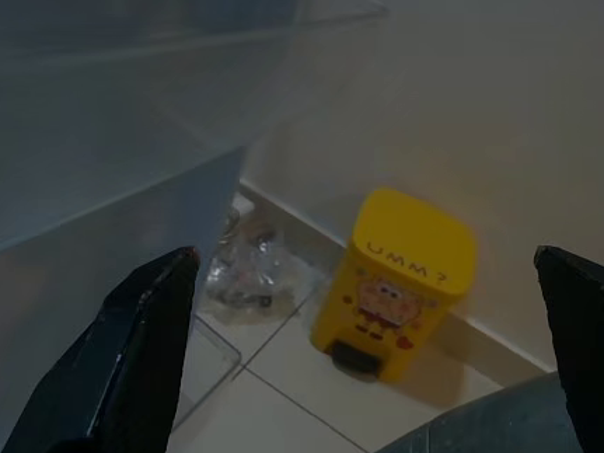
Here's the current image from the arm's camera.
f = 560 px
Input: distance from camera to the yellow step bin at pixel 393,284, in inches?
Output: About 37.5 in.
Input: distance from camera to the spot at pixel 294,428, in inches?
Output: About 37.1 in.
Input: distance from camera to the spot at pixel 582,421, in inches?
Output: About 3.5 in.
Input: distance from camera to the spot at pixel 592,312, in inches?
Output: About 3.5 in.
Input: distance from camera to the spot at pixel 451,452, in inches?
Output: About 10.1 in.
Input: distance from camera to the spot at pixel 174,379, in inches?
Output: About 3.8 in.
